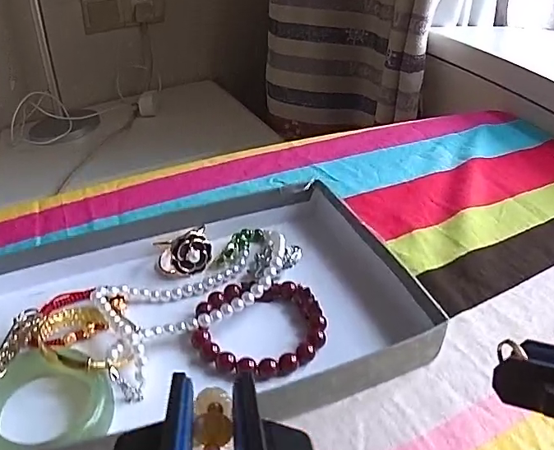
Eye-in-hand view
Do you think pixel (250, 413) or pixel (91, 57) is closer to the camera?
Pixel (250, 413).
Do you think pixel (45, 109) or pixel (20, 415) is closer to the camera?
Pixel (20, 415).
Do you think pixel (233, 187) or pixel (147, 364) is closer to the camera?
Pixel (147, 364).
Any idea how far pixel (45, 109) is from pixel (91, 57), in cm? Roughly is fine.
15 centimeters.
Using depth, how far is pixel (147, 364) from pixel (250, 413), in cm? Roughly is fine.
20 centimeters.
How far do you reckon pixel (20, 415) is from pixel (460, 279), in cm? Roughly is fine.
30 centimeters.
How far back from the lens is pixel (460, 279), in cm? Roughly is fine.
34 centimeters.
